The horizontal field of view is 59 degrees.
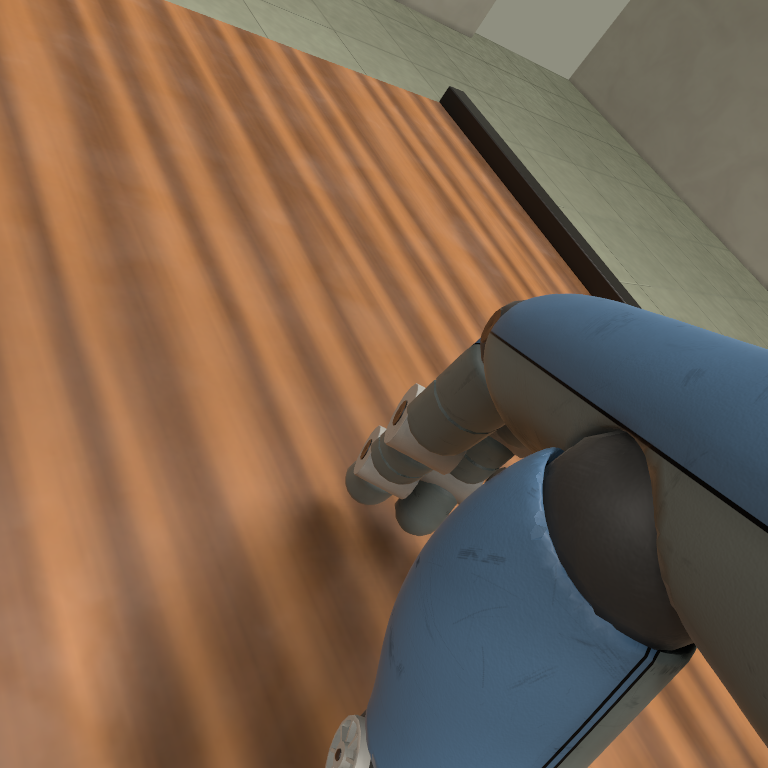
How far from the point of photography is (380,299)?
50.2cm

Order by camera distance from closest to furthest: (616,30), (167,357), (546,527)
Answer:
(546,527), (167,357), (616,30)

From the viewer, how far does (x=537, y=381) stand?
0.15 meters

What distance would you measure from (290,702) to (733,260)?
599.9cm

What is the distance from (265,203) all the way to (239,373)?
18.1cm

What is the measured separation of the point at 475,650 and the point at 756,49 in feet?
21.77

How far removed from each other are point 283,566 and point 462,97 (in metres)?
0.74

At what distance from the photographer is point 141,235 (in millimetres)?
402

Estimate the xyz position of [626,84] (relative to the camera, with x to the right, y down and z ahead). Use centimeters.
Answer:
(223.2, -275.7, 618.2)

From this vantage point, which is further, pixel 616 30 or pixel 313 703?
pixel 616 30

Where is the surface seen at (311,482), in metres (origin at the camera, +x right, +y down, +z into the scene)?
(-0.038, 0.052, 0.351)

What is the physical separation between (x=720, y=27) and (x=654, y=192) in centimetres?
153.6

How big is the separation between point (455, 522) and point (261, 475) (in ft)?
0.73

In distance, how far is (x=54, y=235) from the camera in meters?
0.36

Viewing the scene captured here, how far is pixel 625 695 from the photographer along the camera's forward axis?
0.366 ft

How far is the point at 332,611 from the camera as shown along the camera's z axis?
0.31 metres

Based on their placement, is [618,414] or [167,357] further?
[167,357]

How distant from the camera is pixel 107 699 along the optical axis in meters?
0.24

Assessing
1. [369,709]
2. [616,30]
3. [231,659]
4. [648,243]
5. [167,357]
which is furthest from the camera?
[616,30]

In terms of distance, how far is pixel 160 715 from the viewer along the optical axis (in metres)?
0.24

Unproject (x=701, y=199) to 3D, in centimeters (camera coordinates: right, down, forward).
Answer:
(271.2, -157.6, 573.6)

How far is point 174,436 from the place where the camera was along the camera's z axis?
0.32 meters

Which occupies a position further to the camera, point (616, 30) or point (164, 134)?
point (616, 30)
